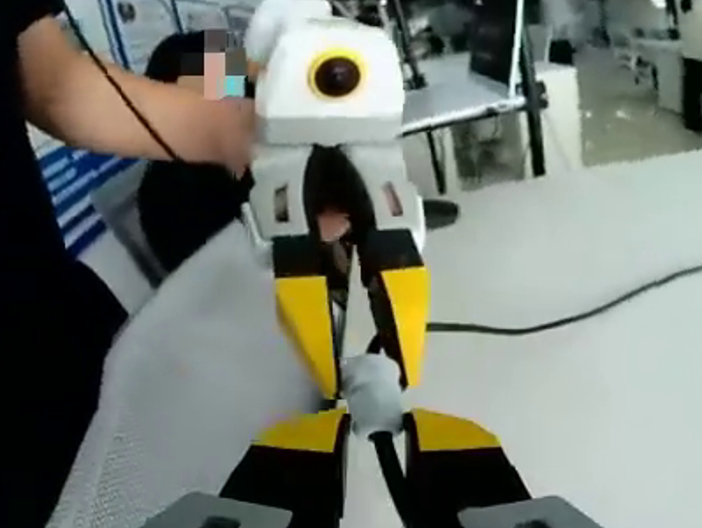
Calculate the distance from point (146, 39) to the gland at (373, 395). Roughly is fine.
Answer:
They're about 223 cm apart.
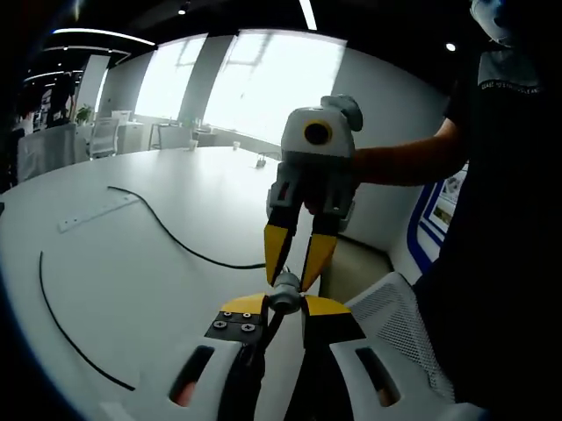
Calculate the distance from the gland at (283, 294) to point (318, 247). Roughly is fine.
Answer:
They're about 5 cm apart.
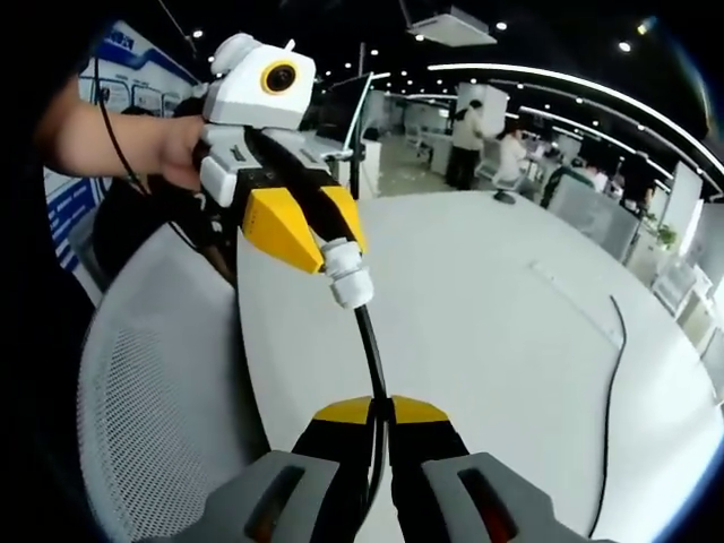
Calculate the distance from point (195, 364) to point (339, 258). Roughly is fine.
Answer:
They're about 25 cm apart.
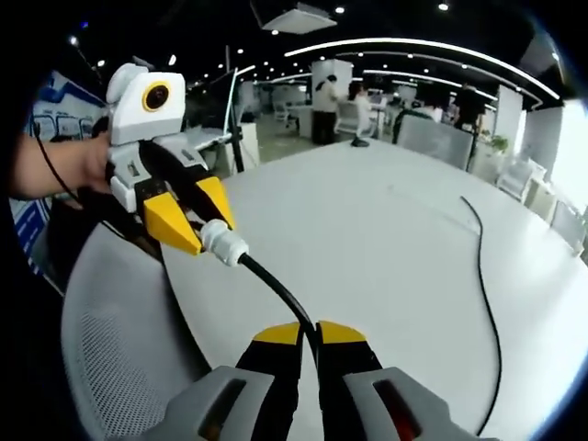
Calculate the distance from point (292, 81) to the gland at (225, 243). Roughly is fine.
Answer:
They're about 584 cm apart.
